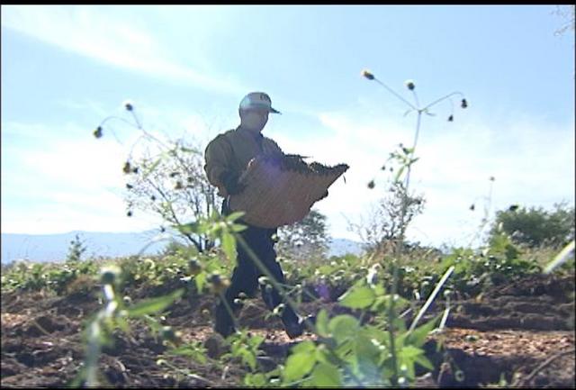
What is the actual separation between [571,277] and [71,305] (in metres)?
3.19

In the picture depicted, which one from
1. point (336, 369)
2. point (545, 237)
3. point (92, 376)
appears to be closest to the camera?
point (92, 376)

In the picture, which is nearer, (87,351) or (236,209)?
(87,351)

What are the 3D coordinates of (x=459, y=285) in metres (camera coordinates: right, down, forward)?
(1.08, 0.57, 4.52)

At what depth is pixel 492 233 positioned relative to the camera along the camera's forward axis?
4.35 meters

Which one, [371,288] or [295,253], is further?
[295,253]

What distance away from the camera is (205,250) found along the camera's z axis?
13.5 feet

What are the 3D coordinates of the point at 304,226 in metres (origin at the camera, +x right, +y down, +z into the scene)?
(0.37, 0.69, 15.77)

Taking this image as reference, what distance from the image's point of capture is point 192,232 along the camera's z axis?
206 cm

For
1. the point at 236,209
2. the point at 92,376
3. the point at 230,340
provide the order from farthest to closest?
the point at 236,209 > the point at 230,340 > the point at 92,376

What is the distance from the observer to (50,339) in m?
3.17

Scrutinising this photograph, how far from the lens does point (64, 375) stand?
2717 mm

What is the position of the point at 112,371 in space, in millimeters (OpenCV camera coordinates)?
(-682, 687, 2787)

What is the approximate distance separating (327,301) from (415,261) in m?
1.09

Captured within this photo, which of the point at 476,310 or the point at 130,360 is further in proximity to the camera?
the point at 476,310

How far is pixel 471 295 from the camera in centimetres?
448

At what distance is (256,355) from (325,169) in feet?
4.88

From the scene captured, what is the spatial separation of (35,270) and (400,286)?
279 cm

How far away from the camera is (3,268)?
11.7ft

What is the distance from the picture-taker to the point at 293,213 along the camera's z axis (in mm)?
3986

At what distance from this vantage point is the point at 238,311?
14.3 ft

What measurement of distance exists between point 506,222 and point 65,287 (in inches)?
236

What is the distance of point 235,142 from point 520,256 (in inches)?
82.1
